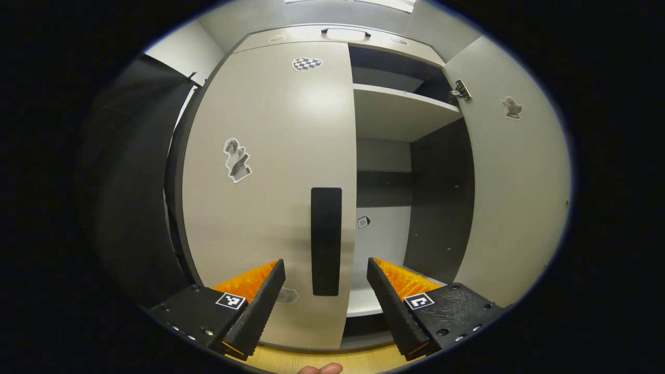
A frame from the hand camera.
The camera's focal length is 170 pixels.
What depth would a depth sensor at the camera report for the black vertical handle seen at (326, 241)?
15.5cm
Is the surface at (244, 227) less than 44cm away from where the picture was taken?
Yep
distance from camera to the surface at (316, 262)?
15.4cm
I want to know how far the surface at (236, 174) is from the camera.
17.9cm
Distance of the surface at (233, 108) from the lens?
17.8cm
Calculate the distance from the black vertical handle seen at (326, 241) to the surface at (398, 129).
36.0cm
